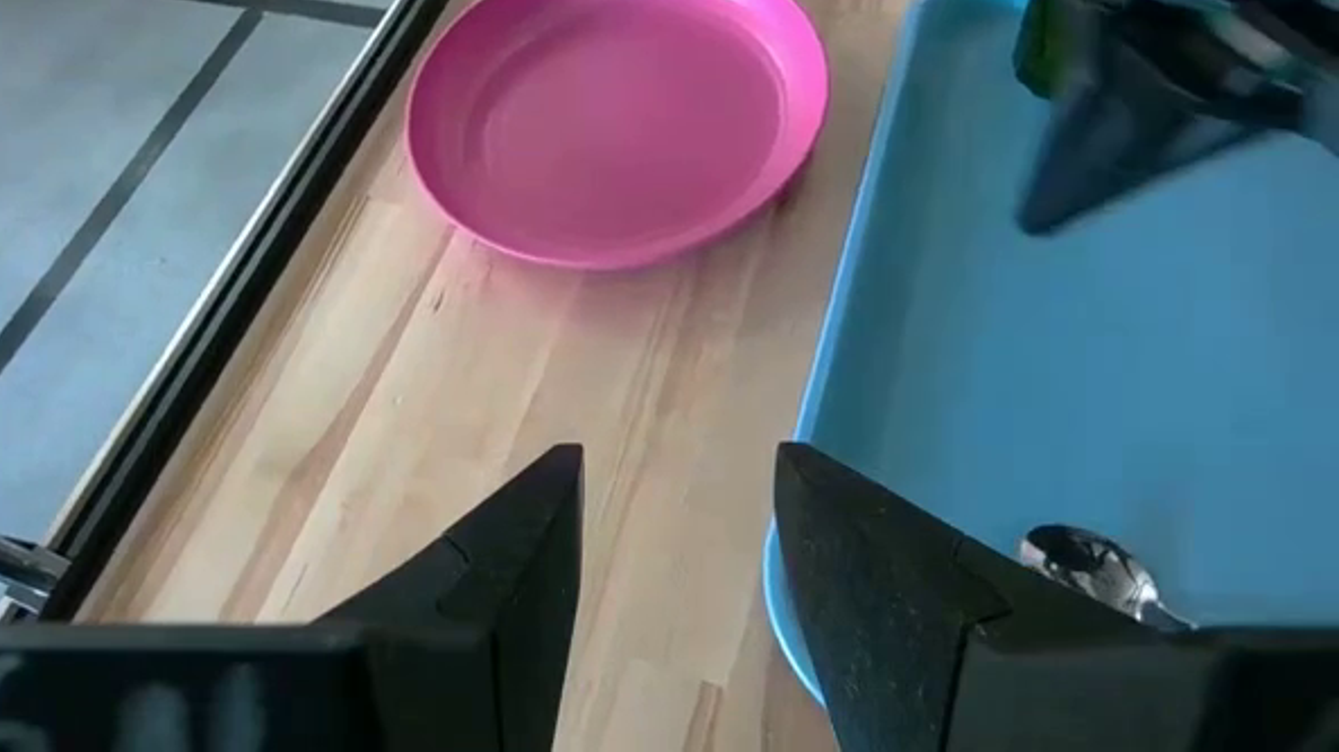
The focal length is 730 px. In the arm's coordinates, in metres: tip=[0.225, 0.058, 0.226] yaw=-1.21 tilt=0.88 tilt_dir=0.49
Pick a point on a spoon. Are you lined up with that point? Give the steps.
Spoon: at (1064, 552)
Spot straight below the gripper: (733, 666)
Error right in the image: about 0.142 m
Error up in the image: about 0.040 m
Image right, in the arm's axes = (cos(yaw), sin(yaw)) = (cos(-1.21), sin(-1.21)) = (0.353, -0.936)
Image up, in the arm's axes = (-sin(yaw), cos(yaw)) = (0.936, 0.353)
Move = error right * image right + error up * image up = 0.142 * (0.353, -0.936) + 0.040 * (0.936, 0.353) = (0.088, -0.119) m
Goal = tip + move = (0.225, 0.058) + (0.088, -0.119) = (0.313, -0.061) m
Length of the move = sqrt(0.088^2 + (-0.119)^2) = 0.148 m
Lined up (within 0.02 m)? 0.148 >= 0.02, so no
